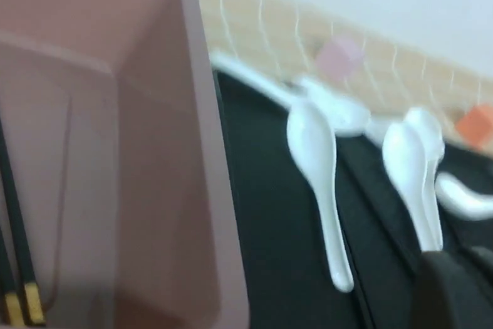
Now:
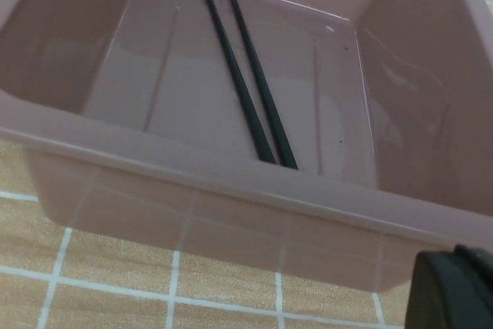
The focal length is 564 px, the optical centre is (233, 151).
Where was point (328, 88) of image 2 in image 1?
[80, 149]
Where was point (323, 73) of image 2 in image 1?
[77, 132]
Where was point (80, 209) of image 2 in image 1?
out of view
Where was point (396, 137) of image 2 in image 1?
[136, 208]
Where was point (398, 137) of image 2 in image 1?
[137, 209]
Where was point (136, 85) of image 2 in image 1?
out of view
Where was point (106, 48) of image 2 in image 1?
out of view
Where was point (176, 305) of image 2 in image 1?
out of view
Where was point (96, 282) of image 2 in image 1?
out of view
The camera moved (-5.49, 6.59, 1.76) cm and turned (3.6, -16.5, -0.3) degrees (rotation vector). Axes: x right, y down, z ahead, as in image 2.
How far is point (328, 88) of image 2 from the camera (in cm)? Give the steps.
Same point in image 1: (80, 149)
Lens distortion: small
With the camera's turn undone = (80, 149) rotated by (-3.6, 16.5, 0.3) degrees = (246, 184)
Disparity in y = 184 - 88 = 96 px
Pixels from centre = 184 - 151 = 33 px
Depth = (focal length * move down - pixels from centre * move ahead) / disparity = (564 * 6.59 - 33 * 1.76) / 96 = (3716.76 - 58.08) / 96 = 3658.68 / 96 = 38.1 cm
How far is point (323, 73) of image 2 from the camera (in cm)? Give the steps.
Same point in image 1: (77, 132)
Lens distortion: small
With the camera's turn undone = (77, 132) rotated by (-3.6, 16.5, 0.3) degrees = (243, 167)
Disparity in y = 167 - 73 = 94 px
Pixels from centre = 167 - 151 = 16 px
Depth = (focal length * move down - pixels from centre * move ahead) / disparity = (564 * 6.59 - 16 * 1.76) / 94 = (3716.76 - 28.16) / 94 = 3688.6 / 94 = 39.2 cm
